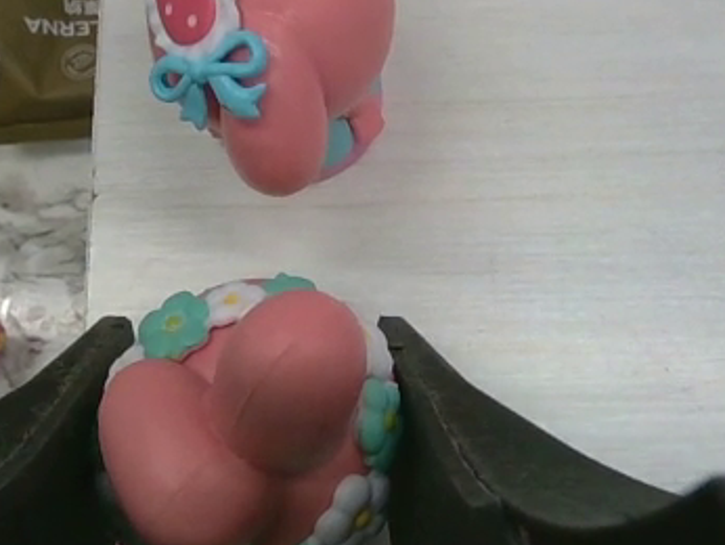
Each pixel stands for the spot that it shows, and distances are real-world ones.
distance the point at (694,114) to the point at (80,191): 430 millimetres.
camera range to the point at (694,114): 166 millimetres.
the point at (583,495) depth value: 74 millimetres.
